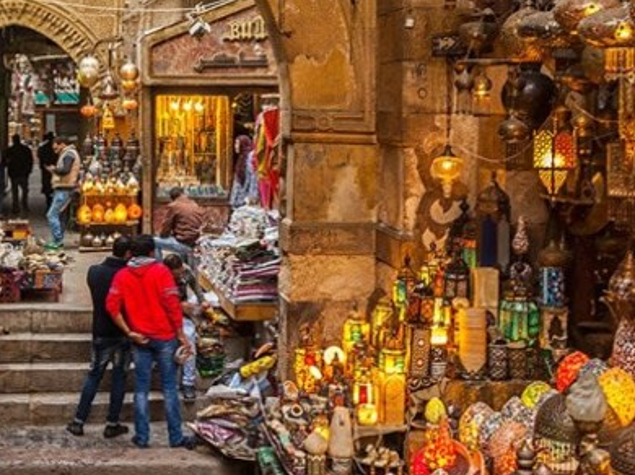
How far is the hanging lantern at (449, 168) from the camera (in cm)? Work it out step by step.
Edge pixels: (446, 144), (446, 198)
True span ≈ 28.0 cm
Span in pixels = 198 - 144 = 54 px
Focal length ≈ 1230 px
Depth = focal length · true span / span in pixels = 1230 · 28.0 / 54 = 637.8 cm
